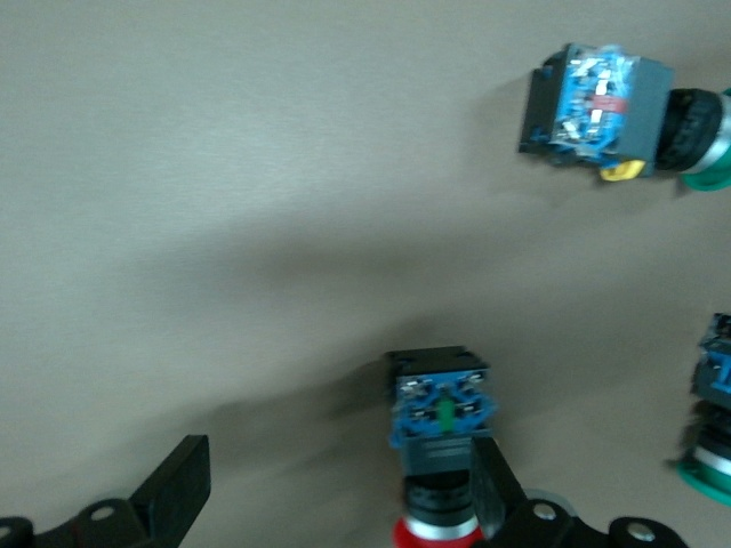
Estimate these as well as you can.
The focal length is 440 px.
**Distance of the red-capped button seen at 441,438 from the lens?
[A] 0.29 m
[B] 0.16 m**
[B] 0.16 m

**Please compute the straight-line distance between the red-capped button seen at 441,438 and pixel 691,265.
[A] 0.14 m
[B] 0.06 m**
[A] 0.14 m

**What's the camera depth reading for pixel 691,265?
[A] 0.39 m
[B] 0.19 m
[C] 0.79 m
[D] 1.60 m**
[B] 0.19 m

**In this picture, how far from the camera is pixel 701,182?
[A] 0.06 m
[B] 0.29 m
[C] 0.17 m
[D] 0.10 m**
[C] 0.17 m

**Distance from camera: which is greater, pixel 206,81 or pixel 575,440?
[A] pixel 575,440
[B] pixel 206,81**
[A] pixel 575,440

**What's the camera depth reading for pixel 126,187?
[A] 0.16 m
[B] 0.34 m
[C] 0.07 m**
[A] 0.16 m

